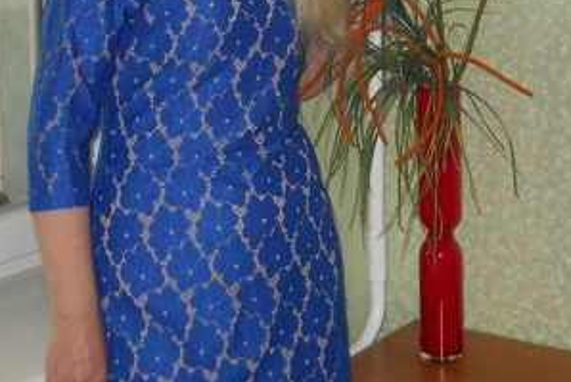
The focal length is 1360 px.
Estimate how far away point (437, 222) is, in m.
1.895
